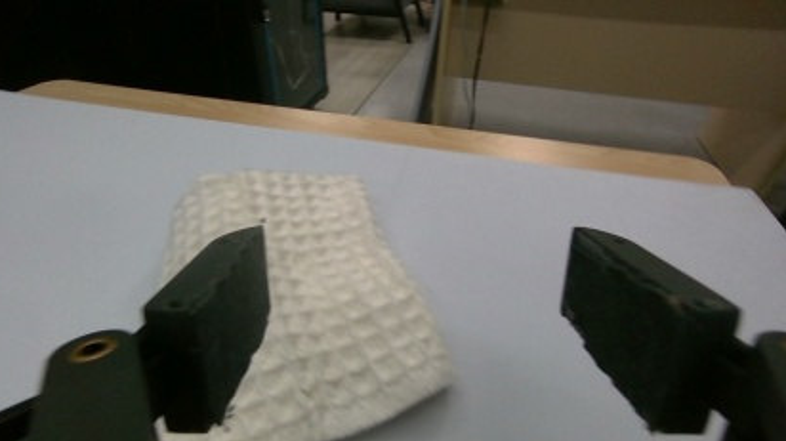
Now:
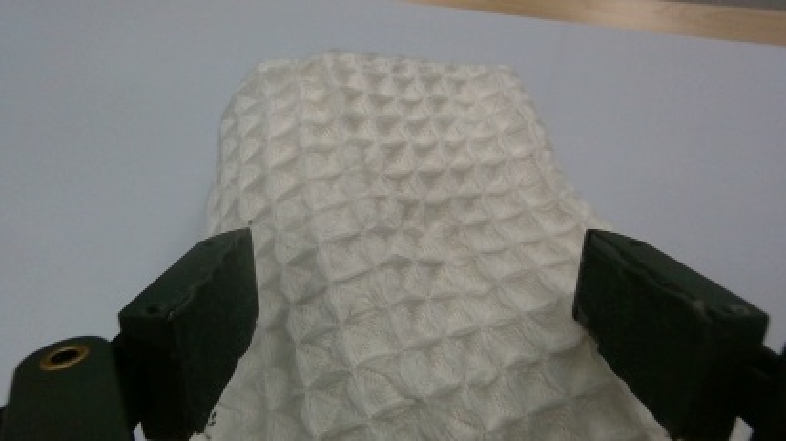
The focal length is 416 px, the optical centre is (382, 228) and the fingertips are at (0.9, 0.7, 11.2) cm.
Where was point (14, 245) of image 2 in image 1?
[9, 303]
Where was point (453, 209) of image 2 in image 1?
[312, 255]
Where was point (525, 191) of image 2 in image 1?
[355, 245]
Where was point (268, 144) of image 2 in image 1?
[203, 222]
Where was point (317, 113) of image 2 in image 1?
[233, 204]
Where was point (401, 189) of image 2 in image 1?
[281, 245]
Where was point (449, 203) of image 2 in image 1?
[309, 252]
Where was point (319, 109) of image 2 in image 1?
[235, 202]
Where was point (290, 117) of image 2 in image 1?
[217, 207]
